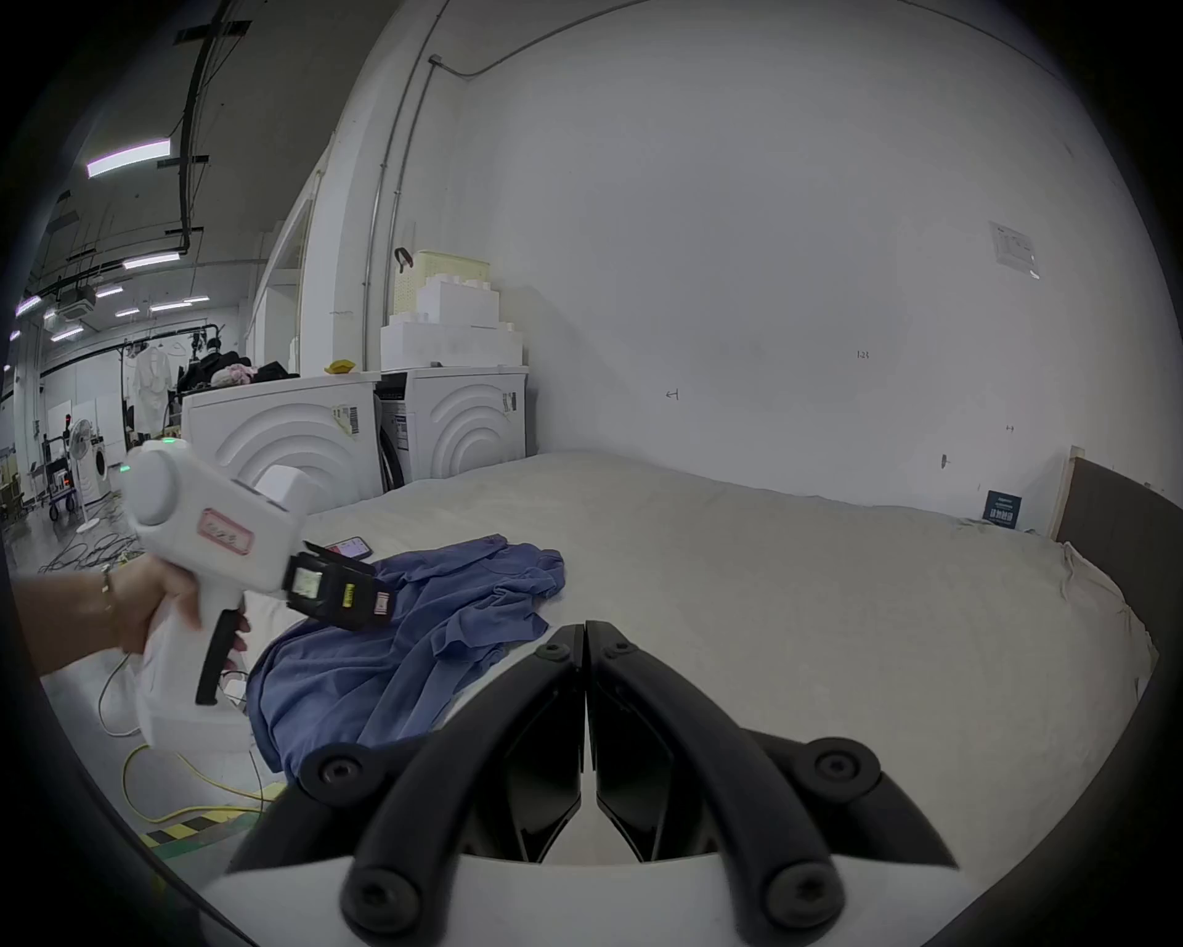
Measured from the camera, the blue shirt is 42.3 centimeters away.
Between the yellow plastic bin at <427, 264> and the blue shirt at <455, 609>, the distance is 130.1 centimeters.
